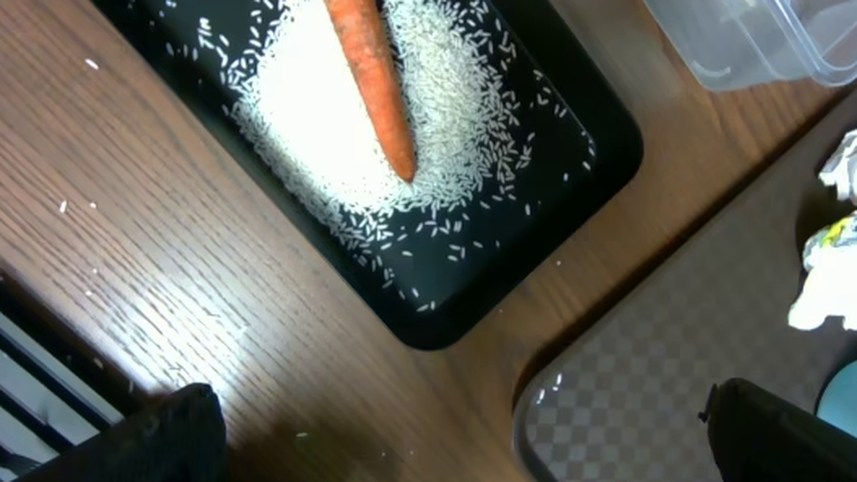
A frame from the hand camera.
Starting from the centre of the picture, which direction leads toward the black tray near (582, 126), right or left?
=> right
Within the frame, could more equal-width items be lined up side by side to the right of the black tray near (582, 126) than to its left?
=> no
